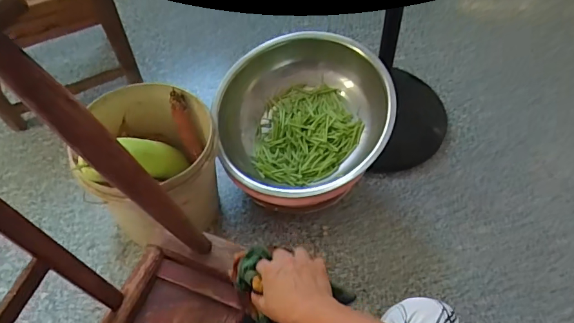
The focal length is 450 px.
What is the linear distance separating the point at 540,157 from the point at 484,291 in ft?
1.336

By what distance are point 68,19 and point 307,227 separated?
28.63 inches

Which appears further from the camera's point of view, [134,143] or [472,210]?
[472,210]

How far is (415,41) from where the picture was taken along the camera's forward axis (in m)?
1.373

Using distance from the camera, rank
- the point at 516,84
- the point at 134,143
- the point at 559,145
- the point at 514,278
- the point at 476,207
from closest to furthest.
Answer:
the point at 134,143, the point at 514,278, the point at 476,207, the point at 559,145, the point at 516,84

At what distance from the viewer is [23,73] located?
422mm

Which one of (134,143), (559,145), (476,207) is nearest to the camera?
(134,143)

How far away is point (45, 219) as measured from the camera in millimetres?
1006

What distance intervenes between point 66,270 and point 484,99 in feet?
3.647

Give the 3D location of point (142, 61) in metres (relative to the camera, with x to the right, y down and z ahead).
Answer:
(-0.422, -0.294, 1.306)

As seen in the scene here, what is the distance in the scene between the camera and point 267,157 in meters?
0.963

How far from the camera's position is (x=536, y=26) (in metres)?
1.422

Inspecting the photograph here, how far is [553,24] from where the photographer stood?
4.671 feet

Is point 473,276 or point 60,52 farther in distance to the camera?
point 60,52

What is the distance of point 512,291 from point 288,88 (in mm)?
643

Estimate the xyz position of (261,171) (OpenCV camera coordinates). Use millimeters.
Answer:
(-54, 21, 950)

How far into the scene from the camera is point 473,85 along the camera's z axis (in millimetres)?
1262

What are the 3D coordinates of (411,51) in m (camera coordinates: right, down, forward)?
(0.379, -0.334, 1.353)

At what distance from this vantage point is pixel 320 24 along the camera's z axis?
1417mm

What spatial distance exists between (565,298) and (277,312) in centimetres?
72.5

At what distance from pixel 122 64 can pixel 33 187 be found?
372 millimetres

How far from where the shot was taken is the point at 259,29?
140.6 cm

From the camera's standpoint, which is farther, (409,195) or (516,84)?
(516,84)
